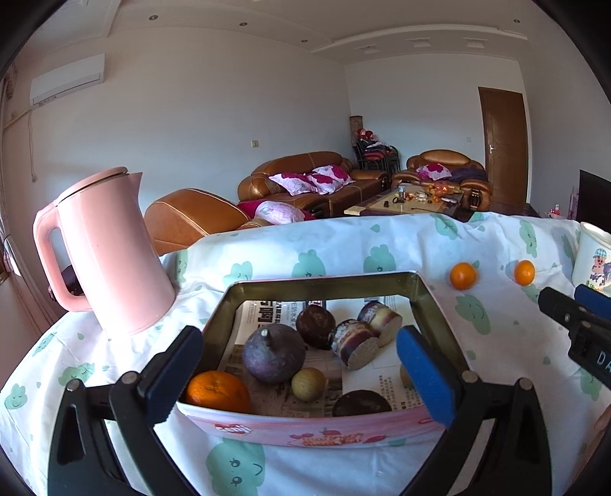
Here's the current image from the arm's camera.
[request] Find the depth of the spot at (x=240, y=132). Answer in metres.
[reply] 2.41 m
[request] Looking at this photo, what's the depth of the spot at (x=473, y=129) (metres)?
[reply] 2.66 m
[request] Camera distance of the spot at (x=165, y=192) (metres)?
[reply] 1.94 m
[request] Which one is deeper in the image, the spot at (x=233, y=128) or the spot at (x=296, y=95)?
[reply] The spot at (x=296, y=95)
[request] Is the gap between the camera and the spot at (x=405, y=87) smaller than 1 m?
[reply] No
[request] Distance from the spot at (x=240, y=132) to the spot at (x=349, y=285) (metres)?
[reply] 2.76 m
[request] From where this photo was taken, how far away is the spot at (x=349, y=285) (metres)?
[reply] 0.24 m
